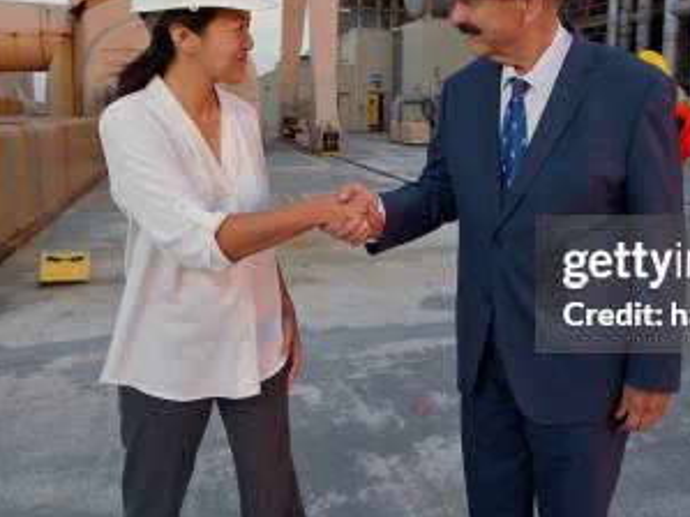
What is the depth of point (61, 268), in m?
4.73
